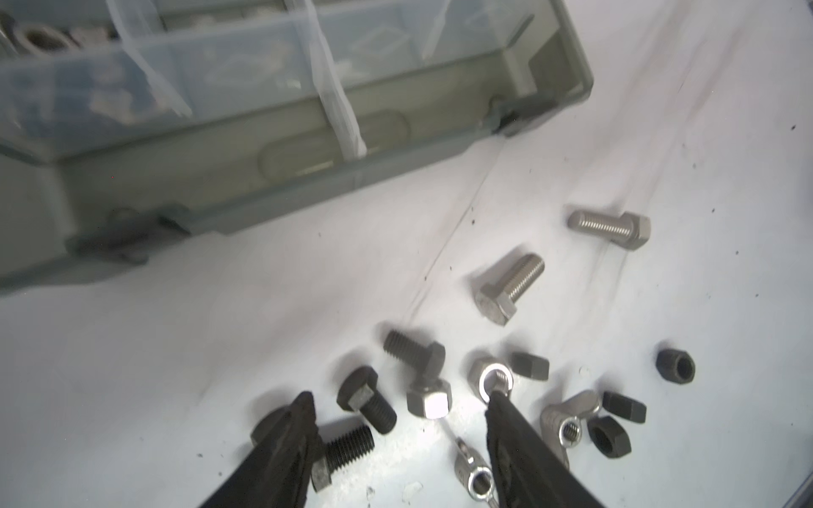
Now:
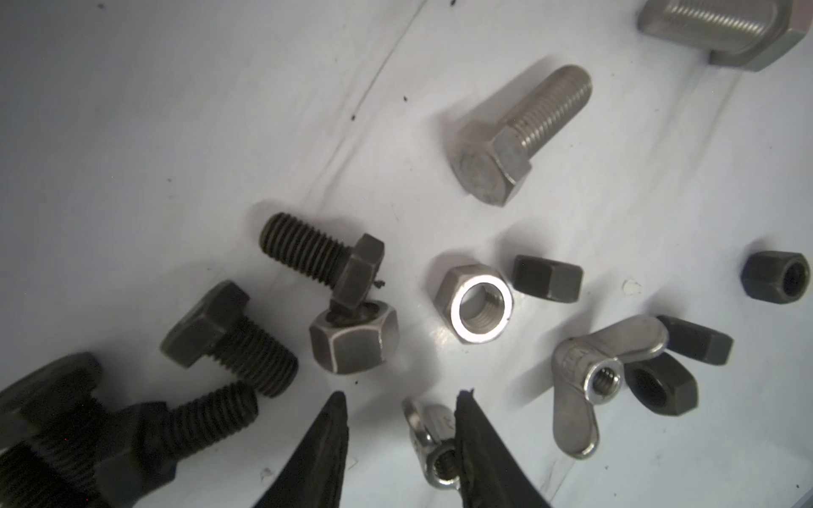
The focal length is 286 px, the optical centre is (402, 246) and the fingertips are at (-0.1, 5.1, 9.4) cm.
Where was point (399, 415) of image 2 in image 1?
[451, 451]
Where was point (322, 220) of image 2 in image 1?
[409, 332]
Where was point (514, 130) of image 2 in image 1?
[505, 292]
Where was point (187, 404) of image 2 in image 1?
[342, 436]
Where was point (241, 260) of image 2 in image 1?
[368, 353]
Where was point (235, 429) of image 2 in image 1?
[364, 453]
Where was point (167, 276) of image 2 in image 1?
[332, 362]
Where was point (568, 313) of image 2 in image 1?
[547, 388]
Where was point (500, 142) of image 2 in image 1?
[500, 299]
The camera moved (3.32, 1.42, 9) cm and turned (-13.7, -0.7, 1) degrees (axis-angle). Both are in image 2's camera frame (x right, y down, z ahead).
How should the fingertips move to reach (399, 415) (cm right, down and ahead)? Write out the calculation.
Match in image 1: (451, 451)
Lens distortion: small, but non-square pixels can throw off triangulation
Depth by eye ≈ 10.8 cm
Right of the camera ≈ -0.1 cm
Down from the camera ≈ 6.0 cm
Offset = (right, down, depth) − fingertips = (-0.1, 6.0, 10.8) − (-0.1, 5.1, 9.4) = (0.0, 0.9, 1.4) cm
If I closed now, would that point be between the fingertips? maybe
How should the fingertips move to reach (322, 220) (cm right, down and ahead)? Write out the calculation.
Match in image 1: (409, 332)
Lens distortion: small
Corrected for the turn = (409, 332) rotated by (13.7, 0.7, -1) degrees = (413, 261)
Shift in x = 413 − 322 = 91 px
Pixels from centre = 413 − 402 = 11 px
Depth = (focal length × move right − pixels from centre × move ahead) / shift = (286 × 3.32 − 11 × 9) / 91 = (949.52 − 99) / 91 = 850.52 / 91 = 9.3 cm
Right of the camera = (x − centre x) × depth / focal length = (322 − 402) × 9.3 / 286 = -2.6 cm
Down from the camera = (y − centre y) × depth / focal length = (220 − 246) × 9.3 / 286 = -0.8 cm
Offset = (right, down, depth) − fingertips = (-2.6, -0.8, 9.3) − (-0.1, 5.1, 9.4) = (-2.5, -5.9, -0.1) cm
If I closed now, would that point be between the fingertips? no
